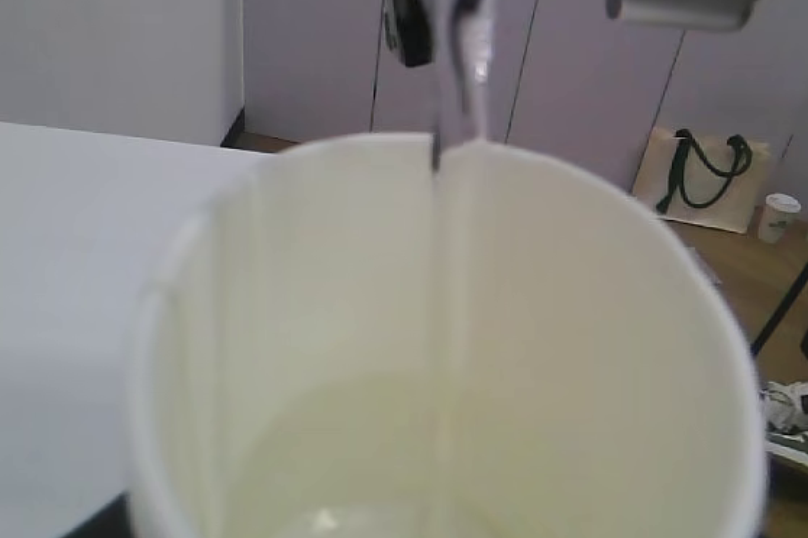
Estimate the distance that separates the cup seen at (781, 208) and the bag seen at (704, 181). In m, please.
approx. 0.228 m
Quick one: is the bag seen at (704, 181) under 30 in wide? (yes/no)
yes
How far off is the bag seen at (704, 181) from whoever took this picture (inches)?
approx. 85.0 in
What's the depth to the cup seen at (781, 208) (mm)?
approx. 2119 mm
